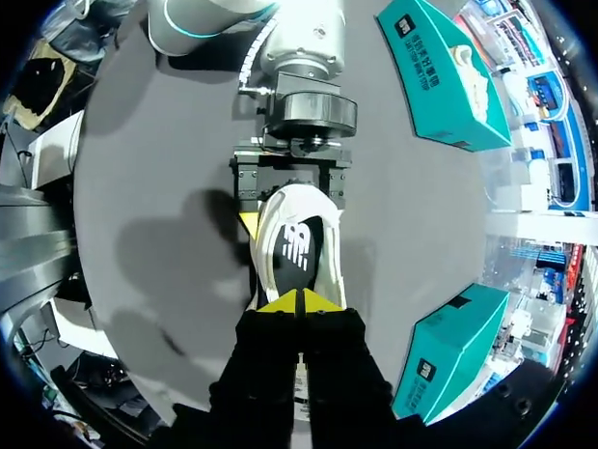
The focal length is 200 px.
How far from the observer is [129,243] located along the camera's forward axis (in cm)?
21.0

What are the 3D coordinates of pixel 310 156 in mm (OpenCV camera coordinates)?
(11, -70, 205)

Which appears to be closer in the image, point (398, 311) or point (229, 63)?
point (229, 63)

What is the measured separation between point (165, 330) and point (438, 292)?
1.787 ft

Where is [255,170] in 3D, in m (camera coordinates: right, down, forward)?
(-0.045, -0.055, 0.202)

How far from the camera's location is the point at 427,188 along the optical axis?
0.34 meters

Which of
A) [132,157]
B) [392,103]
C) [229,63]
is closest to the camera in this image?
[132,157]

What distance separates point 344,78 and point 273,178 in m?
0.22

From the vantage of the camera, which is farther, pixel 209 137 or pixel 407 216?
pixel 407 216

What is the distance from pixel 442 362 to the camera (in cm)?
26.7

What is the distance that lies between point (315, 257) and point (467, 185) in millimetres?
466

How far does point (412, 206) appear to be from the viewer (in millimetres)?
331

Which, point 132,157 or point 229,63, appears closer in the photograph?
point 132,157

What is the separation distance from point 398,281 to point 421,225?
0.11m

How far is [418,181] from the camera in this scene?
33.3cm

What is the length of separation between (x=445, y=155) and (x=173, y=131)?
521 millimetres

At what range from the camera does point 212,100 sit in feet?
0.74

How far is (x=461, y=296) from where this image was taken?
0.40 m

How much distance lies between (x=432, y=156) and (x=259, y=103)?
0.35 m

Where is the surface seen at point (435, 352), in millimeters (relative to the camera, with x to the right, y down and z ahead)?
(282, 271, 291)

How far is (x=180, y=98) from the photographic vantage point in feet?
0.70

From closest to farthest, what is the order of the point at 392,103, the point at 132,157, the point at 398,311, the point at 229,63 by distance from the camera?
the point at 132,157, the point at 229,63, the point at 392,103, the point at 398,311

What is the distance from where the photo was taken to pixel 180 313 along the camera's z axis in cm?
23.6
